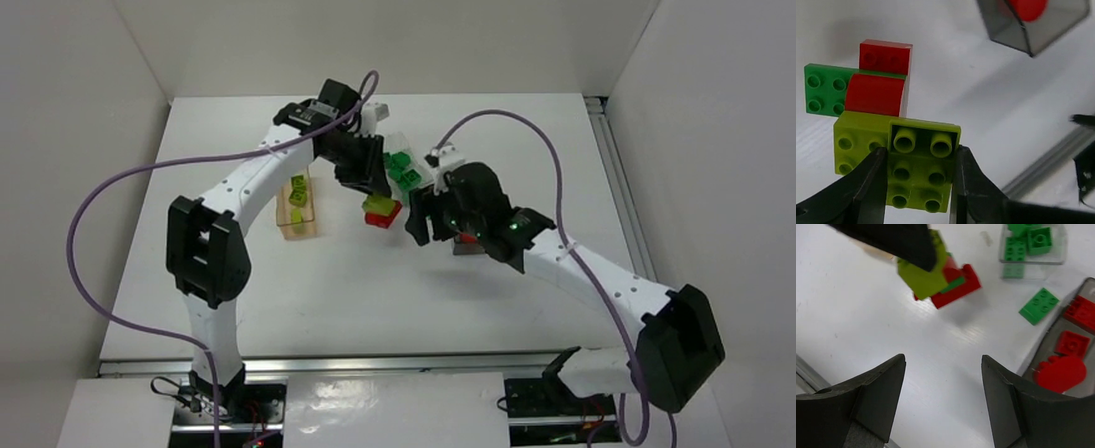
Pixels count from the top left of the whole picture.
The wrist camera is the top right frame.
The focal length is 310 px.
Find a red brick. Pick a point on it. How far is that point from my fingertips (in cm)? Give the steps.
Where the fingertips would meet: at (910, 156), depth: about 14.9 cm
Red brick: at (875, 93), depth: about 17.4 cm
Ahead = object depth - fingertip depth = 17.4 - 14.9 = 2.5 cm
Right of the fingertips: about -2.0 cm
Down from the fingertips: about -3.2 cm
Straight-line distance = sqrt(ahead^2 + right^2 + down^2) = sqrt(2.5^2 + (-2.0)^2 + (-3.2)^2) = 4.5 cm
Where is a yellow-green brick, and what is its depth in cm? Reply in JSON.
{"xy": [924, 141], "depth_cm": 13.9}
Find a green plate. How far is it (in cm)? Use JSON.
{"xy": [827, 89], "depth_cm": 18.7}
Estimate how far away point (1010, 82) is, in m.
0.37
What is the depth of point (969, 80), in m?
0.34
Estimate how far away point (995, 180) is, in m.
0.43
